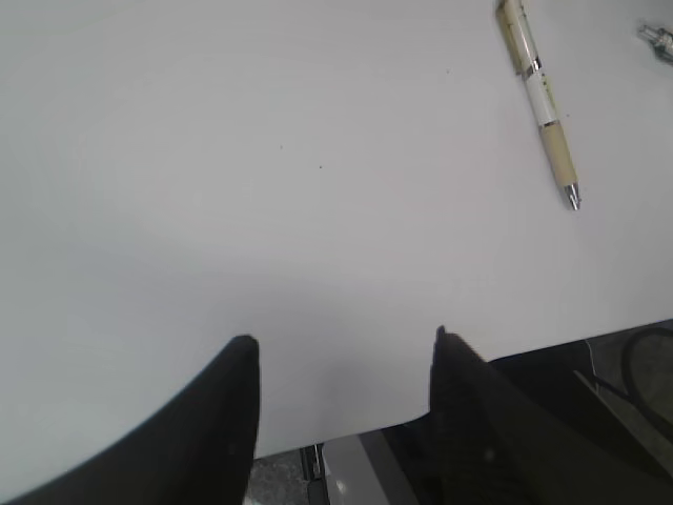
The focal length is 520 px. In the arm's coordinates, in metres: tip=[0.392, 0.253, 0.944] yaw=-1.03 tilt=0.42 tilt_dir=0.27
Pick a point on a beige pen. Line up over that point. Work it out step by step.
Beige pen: at (557, 158)
Spot straight below the gripper: (305, 299)
Error right in the image ≈ 0.151 m
Error up in the image ≈ 0.084 m
Image right, in the arm's axes = (cos(yaw), sin(yaw)) = (cos(-1.03), sin(-1.03)) = (0.515, -0.857)
Image up, in the arm's axes = (-sin(yaw), cos(yaw)) = (0.857, 0.515)
Move = error right × image right + error up × image up = 0.151 × (0.515, -0.857) + 0.084 × (0.857, 0.515) = (0.150, -0.086) m
Goal = tip + move = (0.392, 0.253) + (0.150, -0.086) = (0.542, 0.167) m
Length of the move = √(0.150² + (-0.086)²) = 0.173 m
Already lined up (within 0.02 m)? 0.173 ≥ 0.02, so no
